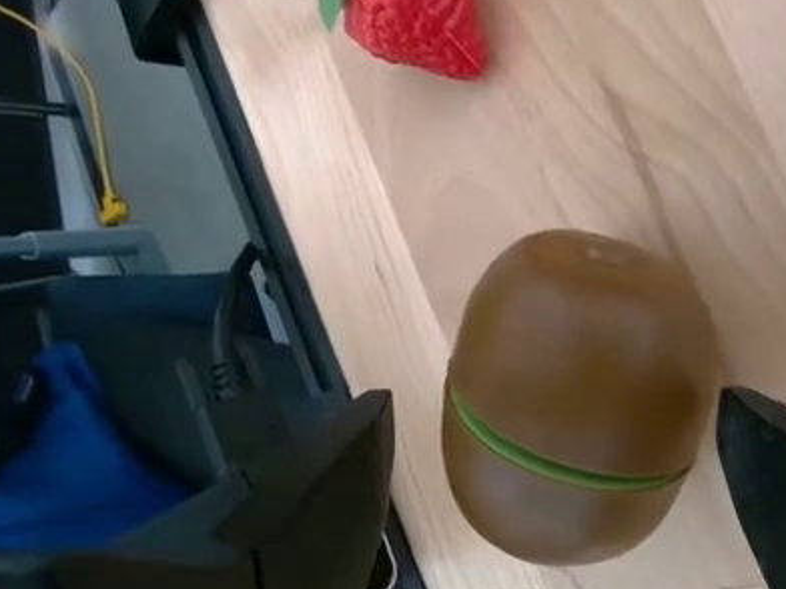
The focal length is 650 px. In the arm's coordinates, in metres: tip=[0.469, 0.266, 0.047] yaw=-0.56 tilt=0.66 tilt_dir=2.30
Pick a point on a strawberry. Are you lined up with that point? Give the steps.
Strawberry: pixel (416, 1)
Where the gripper would land if lowered vertically: (554, 415)
Error right in the picture ≈ -0.049 m
Error up in the picture ≈ 0.077 m
Picture right, in the arm's axes = (cos(yaw), sin(yaw)) = (cos(-0.56), sin(-0.56)) = (0.847, -0.531)
Picture up, in the arm's axes = (-sin(yaw), cos(yaw)) = (0.531, 0.847)
Move = error right · picture right + error up · picture up = -0.049 · (0.847, -0.531) + 0.077 · (0.531, 0.847) = (-0.001, 0.091) m
Target = tip + move = (0.469, 0.266) + (-0.001, 0.091) = (0.468, 0.357) m
Length of the move = √((-0.001)² + 0.091²) = 0.091 m
Lined up (within 0.02 m)? 0.091 ≥ 0.02, so no
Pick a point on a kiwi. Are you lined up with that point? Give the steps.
Kiwi: pixel (580, 393)
Where the gripper would land if lowered vertically: (554, 415)
Error right in the picture ≈ 0.002 m
Error up in the picture ≈ 0.004 m
Picture right, in the arm's axes = (cos(yaw), sin(yaw)) = (cos(-0.56), sin(-0.56)) = (0.847, -0.531)
Picture up, in the arm's axes = (-sin(yaw), cos(yaw)) = (0.531, 0.847)
Move = error right · picture right + error up · picture up = 0.002 · (0.847, -0.531) + 0.004 · (0.531, 0.847) = (0.004, 0.002) m
Target = tip + move = (0.469, 0.266) + (0.004, 0.002) = (0.473, 0.268) m
Length of the move = √(0.004² + 0.002²) = 0.004 m
Lined up (within 0.02 m)? 0.004 < 0.02, so yes
